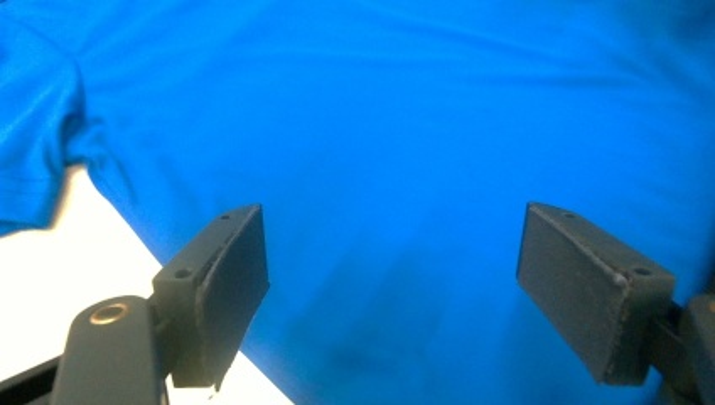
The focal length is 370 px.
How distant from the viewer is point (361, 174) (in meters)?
0.173

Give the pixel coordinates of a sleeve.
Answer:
(32, 134)

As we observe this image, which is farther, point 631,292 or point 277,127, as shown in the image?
point 277,127

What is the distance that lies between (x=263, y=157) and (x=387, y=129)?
0.063 metres

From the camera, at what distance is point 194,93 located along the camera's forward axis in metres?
0.194

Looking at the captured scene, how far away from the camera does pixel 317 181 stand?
0.172 m

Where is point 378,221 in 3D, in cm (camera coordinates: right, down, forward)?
(0.9, 0.8, 16.2)

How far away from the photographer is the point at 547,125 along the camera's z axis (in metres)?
0.188

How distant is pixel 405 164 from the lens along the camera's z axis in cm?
17.6

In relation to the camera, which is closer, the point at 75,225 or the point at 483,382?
the point at 483,382

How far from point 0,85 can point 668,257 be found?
337 mm

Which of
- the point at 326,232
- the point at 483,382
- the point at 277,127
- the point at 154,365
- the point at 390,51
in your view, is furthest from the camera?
the point at 390,51

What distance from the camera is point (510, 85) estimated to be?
19.9 cm

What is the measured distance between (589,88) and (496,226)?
4.10 inches

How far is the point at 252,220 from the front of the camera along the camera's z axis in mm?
90

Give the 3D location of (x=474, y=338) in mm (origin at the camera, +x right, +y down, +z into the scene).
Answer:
(45, 53, 142)

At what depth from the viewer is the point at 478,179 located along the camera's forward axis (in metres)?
0.173

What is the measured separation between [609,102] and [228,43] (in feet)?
0.699
